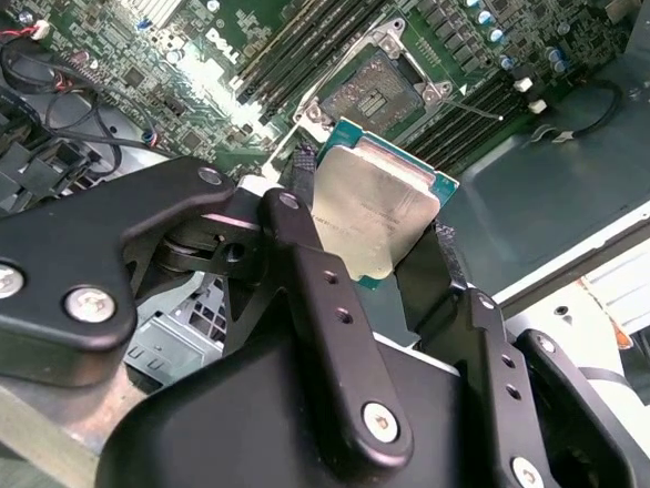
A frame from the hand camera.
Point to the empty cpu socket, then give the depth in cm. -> [372, 92], 31.7 cm
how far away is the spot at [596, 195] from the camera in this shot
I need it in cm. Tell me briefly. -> Along the camera's viewing axis, the spot at [596, 195] is 23.3 cm out.
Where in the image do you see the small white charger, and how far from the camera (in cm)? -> I can't spot any small white charger.
